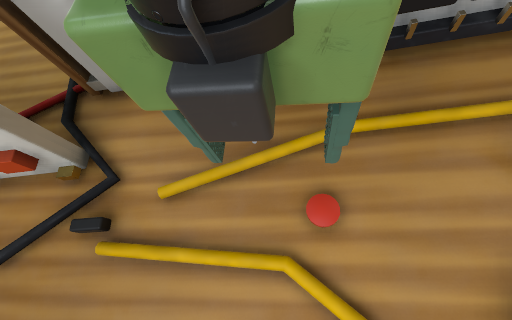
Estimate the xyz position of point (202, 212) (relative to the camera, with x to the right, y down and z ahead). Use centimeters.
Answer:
(-7.3, 7.2, 34.5)

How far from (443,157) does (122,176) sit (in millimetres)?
450

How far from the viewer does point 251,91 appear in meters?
0.076

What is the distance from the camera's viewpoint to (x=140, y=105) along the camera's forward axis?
125 mm

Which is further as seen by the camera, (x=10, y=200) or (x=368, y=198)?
(x=10, y=200)

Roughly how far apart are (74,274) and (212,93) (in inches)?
15.55

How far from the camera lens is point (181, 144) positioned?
39.6 centimetres

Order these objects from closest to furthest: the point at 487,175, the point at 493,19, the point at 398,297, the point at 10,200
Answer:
the point at 398,297 → the point at 487,175 → the point at 493,19 → the point at 10,200

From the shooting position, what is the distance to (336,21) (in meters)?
0.075

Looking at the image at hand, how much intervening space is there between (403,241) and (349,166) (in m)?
0.106

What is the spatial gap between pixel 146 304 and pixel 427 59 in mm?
514

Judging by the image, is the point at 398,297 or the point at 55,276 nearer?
the point at 398,297

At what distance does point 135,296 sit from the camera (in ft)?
1.042

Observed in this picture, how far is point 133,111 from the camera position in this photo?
443 millimetres

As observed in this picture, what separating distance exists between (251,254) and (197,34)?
0.900 ft

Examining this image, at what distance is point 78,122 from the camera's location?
1.497ft

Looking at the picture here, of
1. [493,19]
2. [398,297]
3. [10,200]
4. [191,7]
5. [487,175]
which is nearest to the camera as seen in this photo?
[191,7]

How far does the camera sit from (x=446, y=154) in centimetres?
31.7

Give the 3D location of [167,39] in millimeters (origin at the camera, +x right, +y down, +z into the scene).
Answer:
(-26, -36, 75)

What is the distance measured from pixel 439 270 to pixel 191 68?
324 millimetres

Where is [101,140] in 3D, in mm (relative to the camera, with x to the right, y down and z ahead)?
(-263, -33, 430)

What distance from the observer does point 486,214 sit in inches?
11.16

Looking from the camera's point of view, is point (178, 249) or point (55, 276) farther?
point (55, 276)
